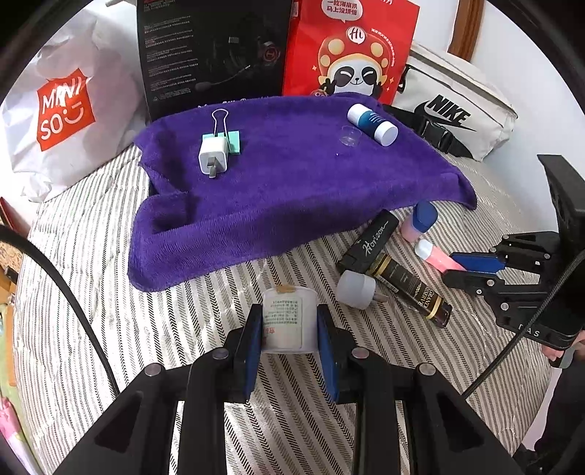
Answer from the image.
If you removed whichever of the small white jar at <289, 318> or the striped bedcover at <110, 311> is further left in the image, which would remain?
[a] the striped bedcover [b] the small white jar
b
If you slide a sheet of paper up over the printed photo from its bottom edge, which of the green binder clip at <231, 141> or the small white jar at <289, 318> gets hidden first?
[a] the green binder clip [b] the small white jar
b
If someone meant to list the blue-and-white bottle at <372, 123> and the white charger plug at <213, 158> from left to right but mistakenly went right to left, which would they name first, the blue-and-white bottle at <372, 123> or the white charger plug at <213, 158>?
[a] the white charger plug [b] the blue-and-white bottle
b
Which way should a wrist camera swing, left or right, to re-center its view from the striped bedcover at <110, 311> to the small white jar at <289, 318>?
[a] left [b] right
b
